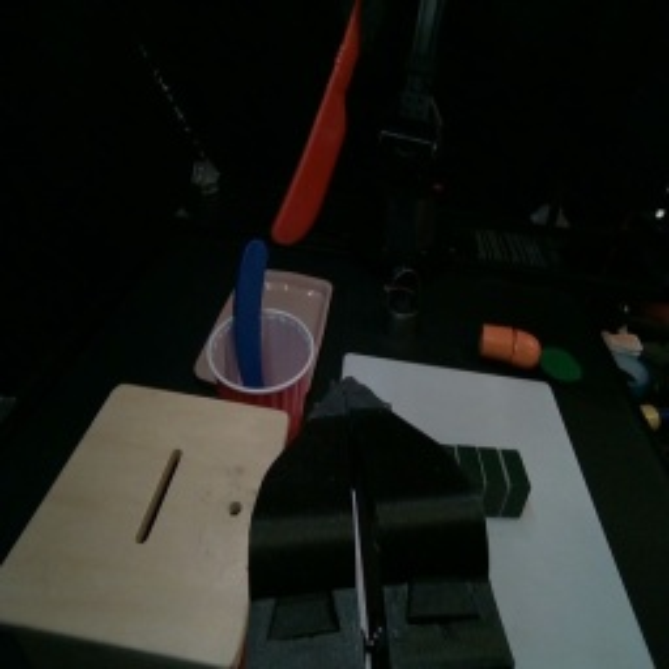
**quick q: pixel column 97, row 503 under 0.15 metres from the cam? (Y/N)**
N

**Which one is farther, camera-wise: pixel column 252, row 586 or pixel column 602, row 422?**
pixel column 602, row 422

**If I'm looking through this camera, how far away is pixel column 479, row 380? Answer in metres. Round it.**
0.56 metres

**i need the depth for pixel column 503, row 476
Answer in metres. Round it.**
0.40 metres

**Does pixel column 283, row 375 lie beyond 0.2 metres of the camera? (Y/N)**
Y

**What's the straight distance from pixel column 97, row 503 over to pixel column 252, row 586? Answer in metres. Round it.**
0.24 metres

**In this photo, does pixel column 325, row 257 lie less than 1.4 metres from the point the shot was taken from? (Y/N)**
Y

